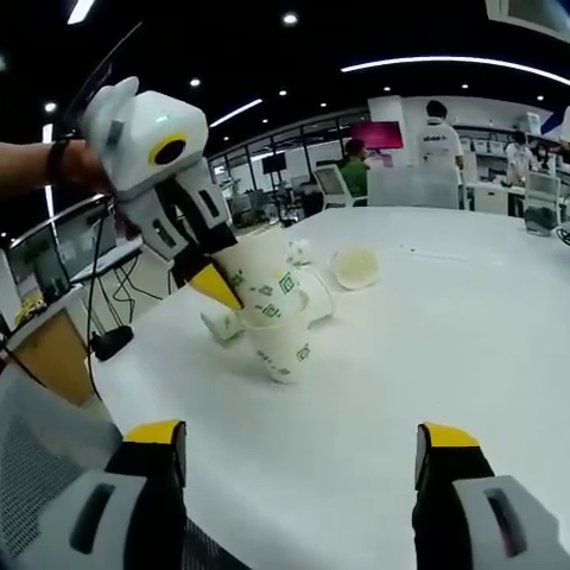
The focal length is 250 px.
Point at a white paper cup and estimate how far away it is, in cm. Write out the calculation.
Pixel: (354, 266)
Edges: (333, 274), (377, 262)
Apparent span = sqrt((377 - 333)^2 + (274 - 262)^2) = 46 px
Real span ≈ 7.7 cm
Depth = focal length * real span / apparent span = 250 * 7.7 / 46 = 41.8 cm
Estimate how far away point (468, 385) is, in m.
0.203
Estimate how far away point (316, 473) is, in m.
0.169
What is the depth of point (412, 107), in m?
3.186
